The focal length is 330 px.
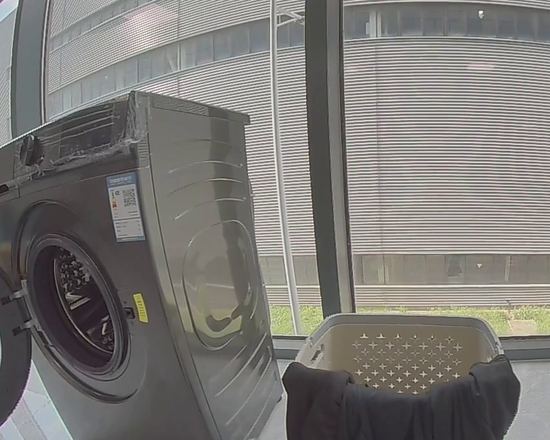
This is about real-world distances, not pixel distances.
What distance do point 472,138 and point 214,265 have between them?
0.82 m

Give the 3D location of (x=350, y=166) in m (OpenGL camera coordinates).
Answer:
(0.235, 0.177, -1.078)

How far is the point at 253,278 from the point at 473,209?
706 millimetres

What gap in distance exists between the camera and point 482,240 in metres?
0.94

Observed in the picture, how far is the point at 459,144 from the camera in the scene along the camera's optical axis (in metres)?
0.92

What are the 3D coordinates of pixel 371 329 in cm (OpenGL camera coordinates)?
(20.8, -24.7, -70.7)

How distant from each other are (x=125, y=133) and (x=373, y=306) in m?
0.93

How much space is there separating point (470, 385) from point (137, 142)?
0.64 meters

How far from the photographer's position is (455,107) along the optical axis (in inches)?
35.80

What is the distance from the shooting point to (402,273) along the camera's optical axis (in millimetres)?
1064

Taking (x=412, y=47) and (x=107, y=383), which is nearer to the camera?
(x=107, y=383)

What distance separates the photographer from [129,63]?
1.35m

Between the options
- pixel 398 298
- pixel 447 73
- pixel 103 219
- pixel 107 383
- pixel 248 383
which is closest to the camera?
pixel 103 219

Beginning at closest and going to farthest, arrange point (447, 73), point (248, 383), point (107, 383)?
1. point (107, 383)
2. point (248, 383)
3. point (447, 73)

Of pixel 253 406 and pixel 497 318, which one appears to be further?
pixel 497 318

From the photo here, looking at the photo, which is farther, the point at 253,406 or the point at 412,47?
the point at 412,47

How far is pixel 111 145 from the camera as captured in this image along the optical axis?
1.801 ft

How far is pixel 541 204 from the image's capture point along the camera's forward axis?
0.84 m

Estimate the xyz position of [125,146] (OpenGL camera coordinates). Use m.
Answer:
(-0.236, 0.115, -0.540)

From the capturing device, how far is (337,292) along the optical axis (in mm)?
995

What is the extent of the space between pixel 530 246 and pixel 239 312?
0.93 meters

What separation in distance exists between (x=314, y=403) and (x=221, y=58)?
1128 mm

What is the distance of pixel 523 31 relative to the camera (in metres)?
0.78
